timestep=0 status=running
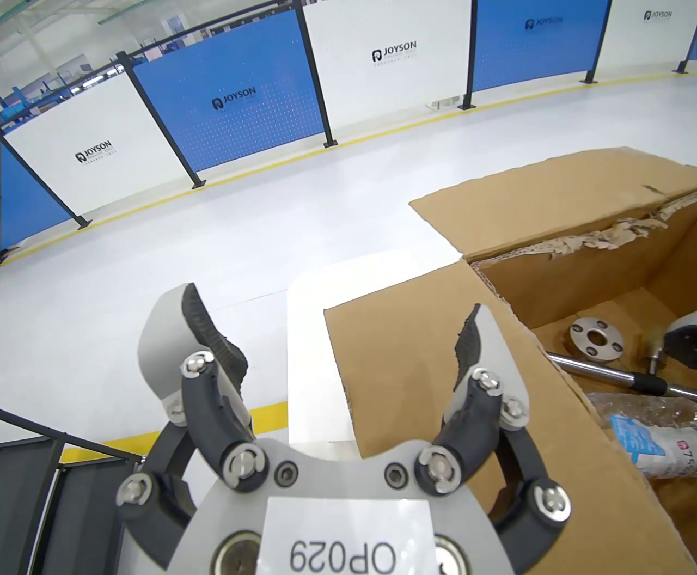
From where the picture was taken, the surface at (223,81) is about 2.04 m away.
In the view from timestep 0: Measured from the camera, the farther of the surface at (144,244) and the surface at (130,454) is the surface at (144,244).
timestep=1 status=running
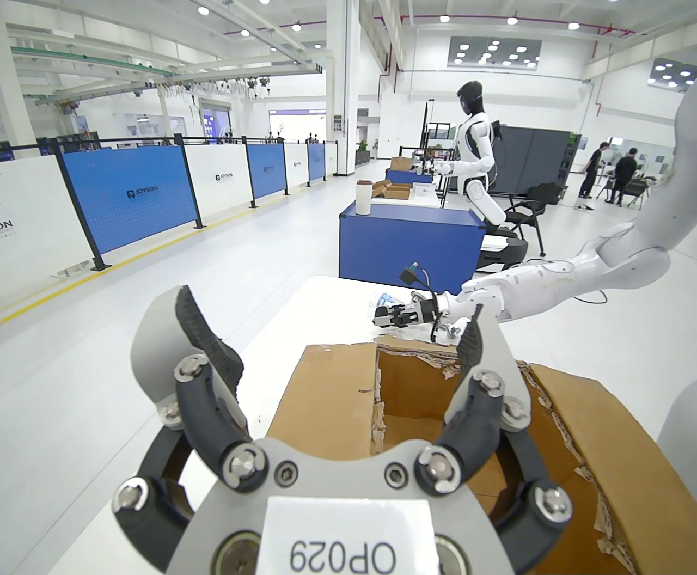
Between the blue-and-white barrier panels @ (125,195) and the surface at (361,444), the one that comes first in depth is the surface at (361,444).
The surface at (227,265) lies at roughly 2.55 m from the camera.
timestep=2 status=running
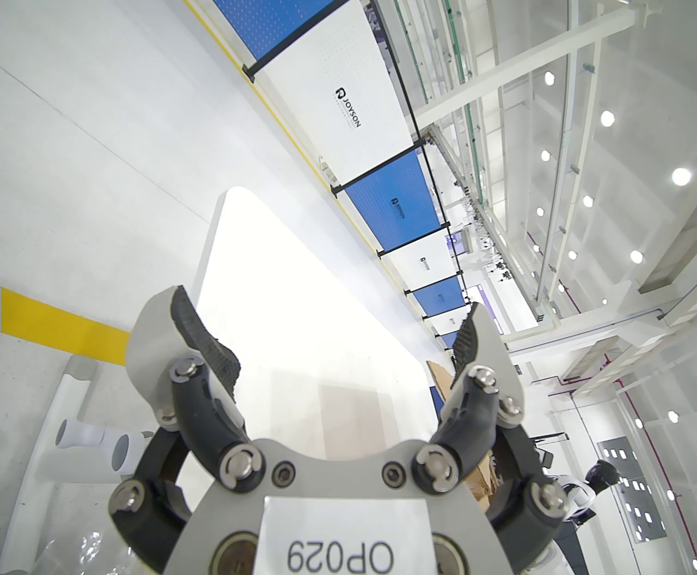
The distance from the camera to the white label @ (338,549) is 0.05 m.
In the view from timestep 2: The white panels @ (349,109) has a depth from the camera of 2.38 m.
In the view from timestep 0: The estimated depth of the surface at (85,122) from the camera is 2.01 m.
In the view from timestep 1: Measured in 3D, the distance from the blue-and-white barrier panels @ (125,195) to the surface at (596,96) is 9.23 m.
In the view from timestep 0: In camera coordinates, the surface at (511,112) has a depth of 2.27 m.
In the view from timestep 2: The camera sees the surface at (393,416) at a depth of 0.55 m.
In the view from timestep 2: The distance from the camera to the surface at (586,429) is 6.42 m.
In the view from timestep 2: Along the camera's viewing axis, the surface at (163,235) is 0.96 m out.
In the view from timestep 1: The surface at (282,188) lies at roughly 5.11 m from the camera.
